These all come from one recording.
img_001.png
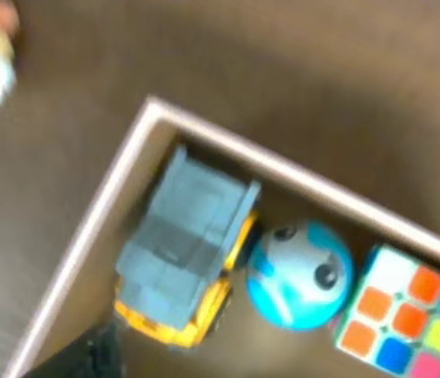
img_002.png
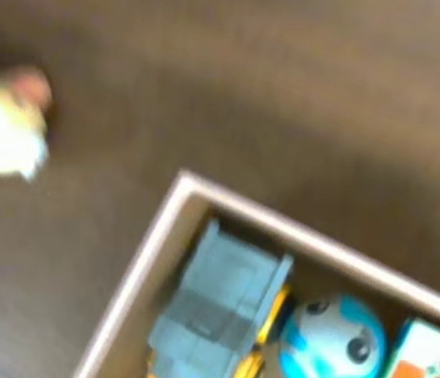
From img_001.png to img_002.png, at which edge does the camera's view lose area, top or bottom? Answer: Bottom.
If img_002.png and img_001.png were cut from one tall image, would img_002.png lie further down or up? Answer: Up.
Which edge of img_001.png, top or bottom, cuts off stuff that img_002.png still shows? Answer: Top.
